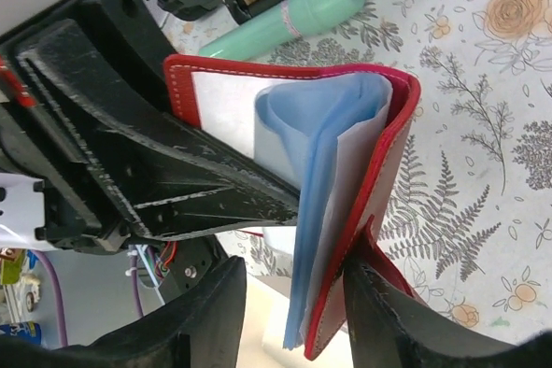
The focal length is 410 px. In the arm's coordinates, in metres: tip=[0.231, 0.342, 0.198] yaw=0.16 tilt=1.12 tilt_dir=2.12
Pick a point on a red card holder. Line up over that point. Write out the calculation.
Red card holder: at (180, 64)
Going straight down, the gripper lands at: (456, 259)
Error right in the image ~ -0.025 m
Error up in the image ~ 0.072 m
Image right, in the arm's axes = (cos(yaw), sin(yaw)) = (cos(0.16), sin(0.16)) = (0.987, 0.159)
Image up, in the arm's axes = (-sin(yaw), cos(yaw)) = (-0.159, 0.987)
Move = error right * image right + error up * image up = -0.025 * (0.987, 0.159) + 0.072 * (-0.159, 0.987) = (-0.036, 0.067) m
Target = tip + move = (0.231, 0.342) + (-0.036, 0.067) = (0.195, 0.409) m
Distance to move = sqrt((-0.036)**2 + 0.067**2) = 0.076 m
Lined up before the move (within 0.02 m)? 0.076 >= 0.02, so no
